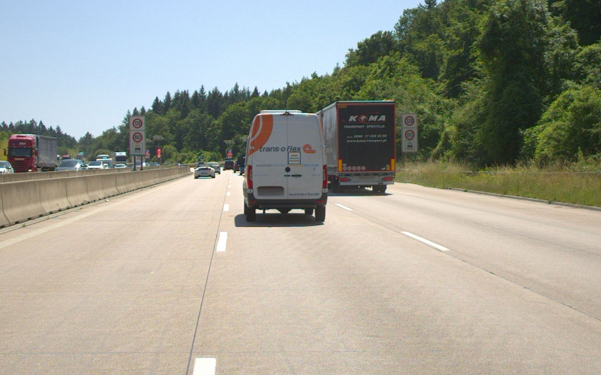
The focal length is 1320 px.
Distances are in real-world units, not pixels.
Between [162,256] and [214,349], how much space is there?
32.2ft

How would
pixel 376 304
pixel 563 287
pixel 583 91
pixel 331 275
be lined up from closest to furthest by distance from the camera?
pixel 376 304
pixel 563 287
pixel 331 275
pixel 583 91

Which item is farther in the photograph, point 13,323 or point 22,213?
point 22,213

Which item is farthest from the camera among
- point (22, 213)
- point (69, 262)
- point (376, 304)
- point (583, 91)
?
point (583, 91)

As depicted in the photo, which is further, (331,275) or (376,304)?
(331,275)

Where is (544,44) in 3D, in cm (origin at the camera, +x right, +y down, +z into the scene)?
(1320, -771, 7153)

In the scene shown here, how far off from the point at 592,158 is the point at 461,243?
3097 centimetres

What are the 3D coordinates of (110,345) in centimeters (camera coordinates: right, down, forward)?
(-153, 127, 1065)

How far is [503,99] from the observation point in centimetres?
7307

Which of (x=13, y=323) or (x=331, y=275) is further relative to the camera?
(x=331, y=275)

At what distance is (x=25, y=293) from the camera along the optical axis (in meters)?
14.7

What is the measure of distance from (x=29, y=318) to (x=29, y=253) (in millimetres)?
8634

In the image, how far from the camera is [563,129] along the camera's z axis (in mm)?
60128

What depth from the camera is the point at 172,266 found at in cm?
1835

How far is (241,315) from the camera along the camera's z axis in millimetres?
12667

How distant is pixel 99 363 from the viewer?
32.1 ft

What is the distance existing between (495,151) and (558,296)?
62.1 meters

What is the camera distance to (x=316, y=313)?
1285 cm

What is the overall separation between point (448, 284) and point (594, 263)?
4.11 m

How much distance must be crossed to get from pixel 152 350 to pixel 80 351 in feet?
1.85

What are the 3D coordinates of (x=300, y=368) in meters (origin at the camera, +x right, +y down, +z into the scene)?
(0.00, 1.30, 9.51)

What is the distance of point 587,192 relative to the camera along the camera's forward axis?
4388 cm

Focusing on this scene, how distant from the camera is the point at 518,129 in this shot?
70630 mm
